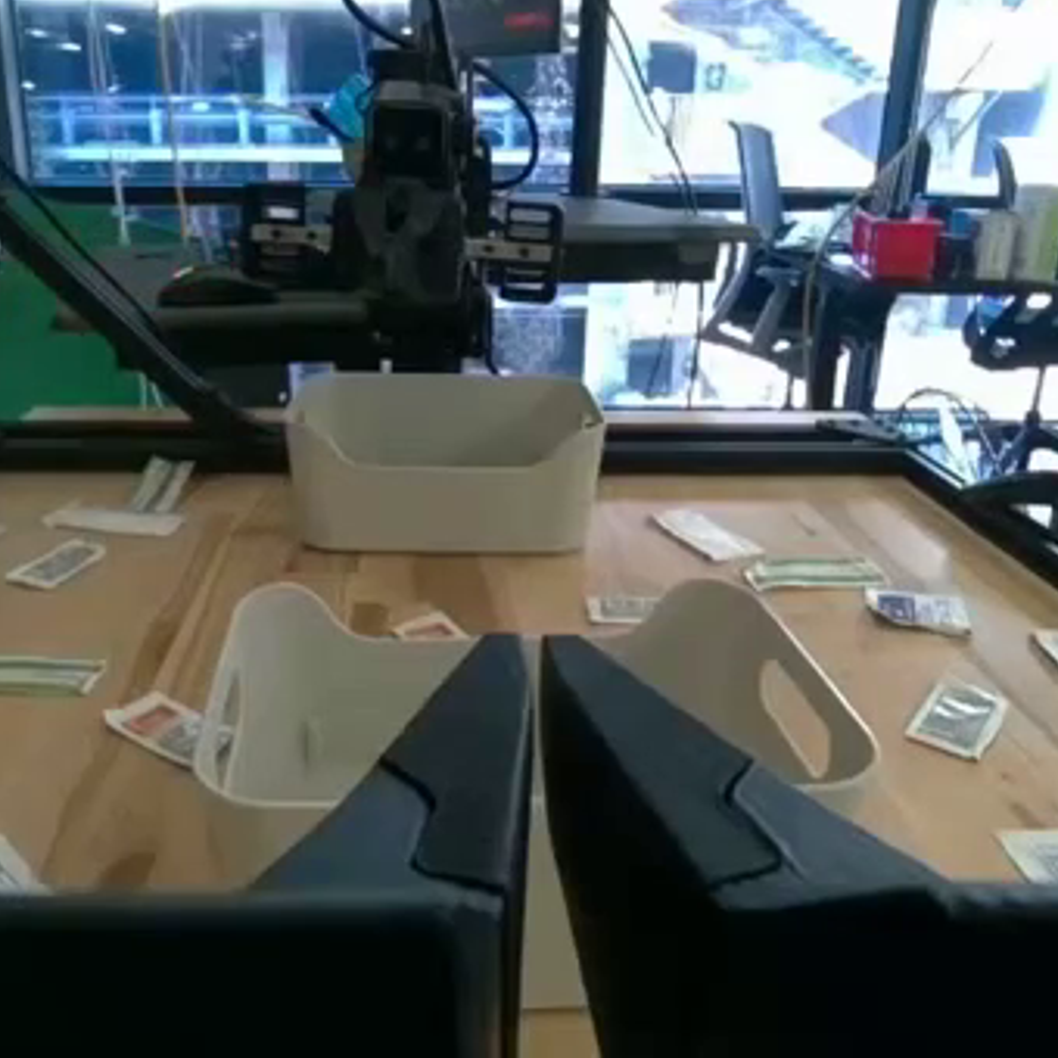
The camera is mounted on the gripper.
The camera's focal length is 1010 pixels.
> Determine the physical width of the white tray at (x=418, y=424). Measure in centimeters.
18.3 centimeters.
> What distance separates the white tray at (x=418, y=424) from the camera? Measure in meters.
0.710 meters.
